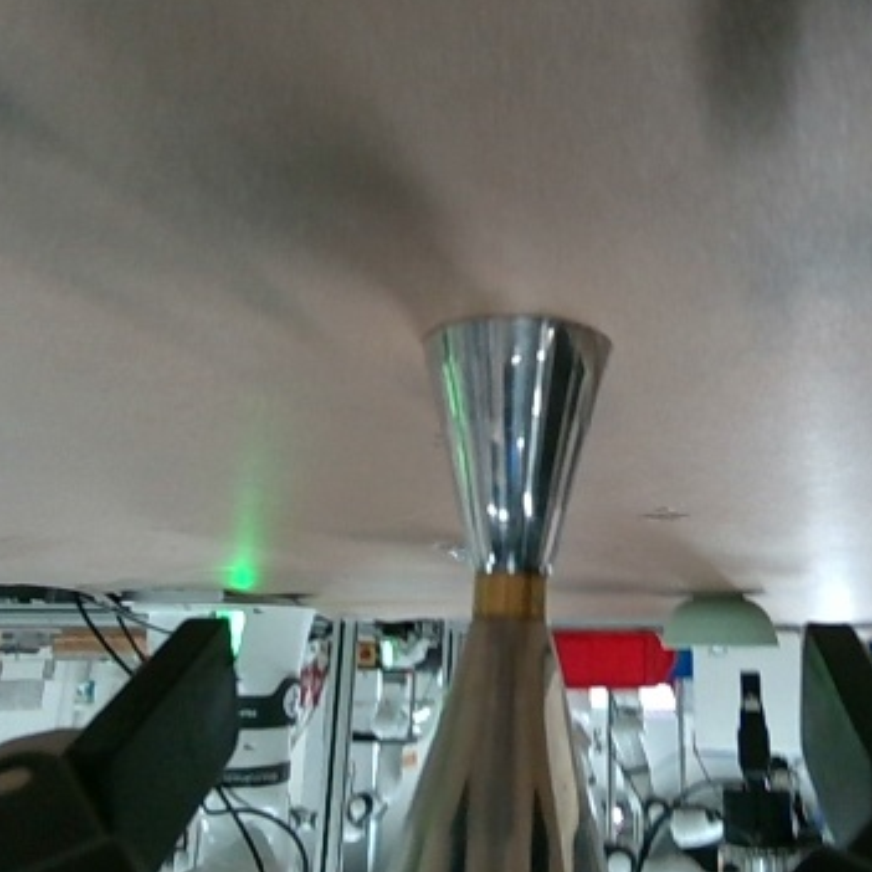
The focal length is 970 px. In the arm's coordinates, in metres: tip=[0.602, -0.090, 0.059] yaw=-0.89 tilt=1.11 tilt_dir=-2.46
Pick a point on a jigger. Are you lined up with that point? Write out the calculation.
Jigger: pixel (515, 426)
Where the gripper would land if it went straight down: (518, 677)
Gap right in the picture ~ -0.002 m
Gap up in the picture ~ -0.014 m (measured in the arm's xy plane; from this camera angle, the point appears above the landing spot)
Picture right, in the arm's axes = (cos(yaw), sin(yaw)) = (cos(-0.89), sin(-0.89)) = (0.629, -0.777)
Picture up, in the arm's axes = (-sin(yaw), cos(yaw)) = (0.777, 0.629)
Move = gap right * picture right + gap up * picture up = -0.002 * (0.629, -0.777) + (-0.014) * (0.777, 0.629) = (-0.012, -0.007) m
Target = tip + move = (0.602, -0.090) + (-0.012, -0.007) = (0.590, -0.097) m
Distance to move = sqrt((-0.012)**2 + (-0.007)**2) = 0.014 m
Lined up (within 0.02 m)? 0.014 < 0.02, so yes
